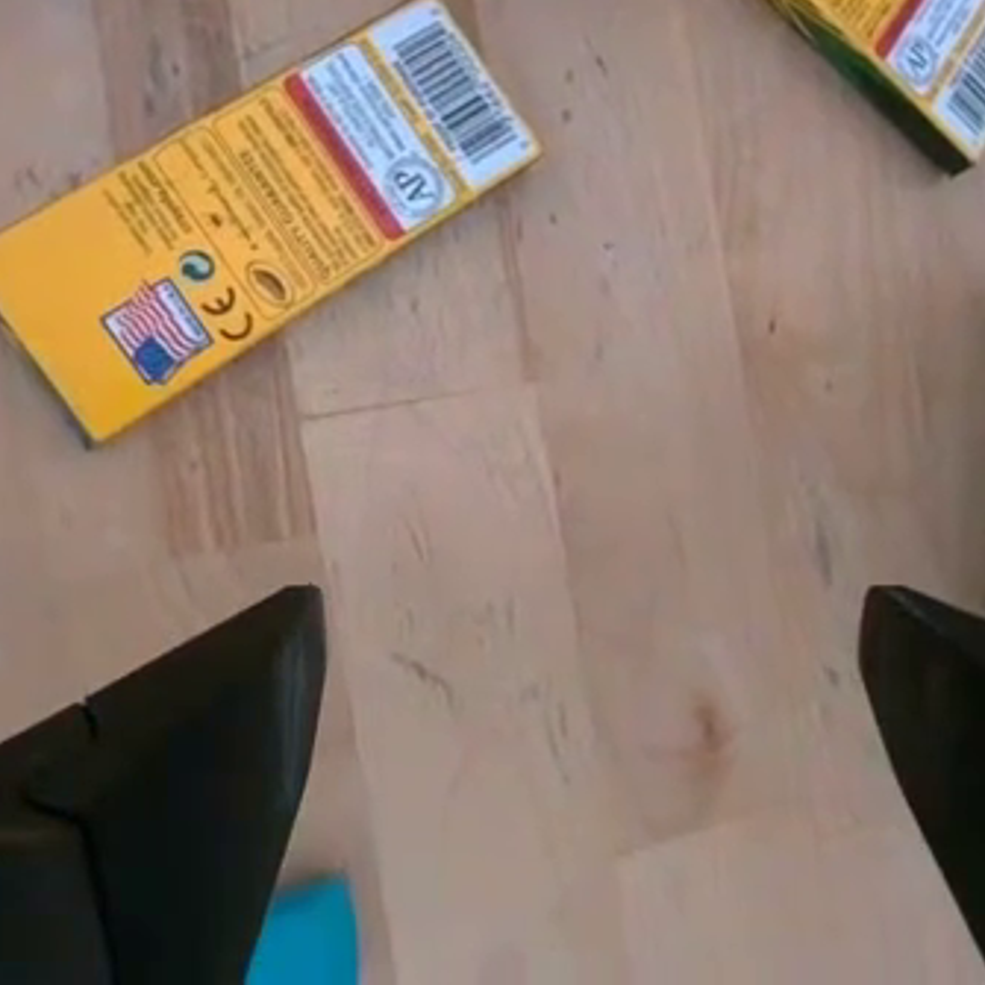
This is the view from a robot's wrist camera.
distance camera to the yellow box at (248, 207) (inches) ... 6.5
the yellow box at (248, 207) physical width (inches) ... 1.4
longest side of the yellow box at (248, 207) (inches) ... 3.8
